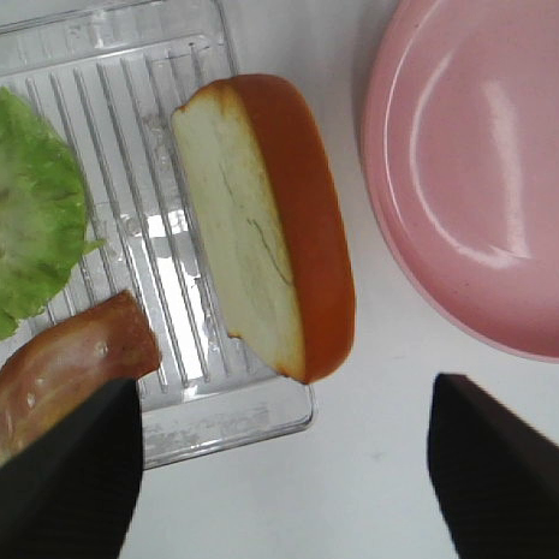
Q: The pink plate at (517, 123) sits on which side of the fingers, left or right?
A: right
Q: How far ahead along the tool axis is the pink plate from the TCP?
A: 0.197 meters
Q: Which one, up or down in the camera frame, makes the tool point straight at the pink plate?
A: up
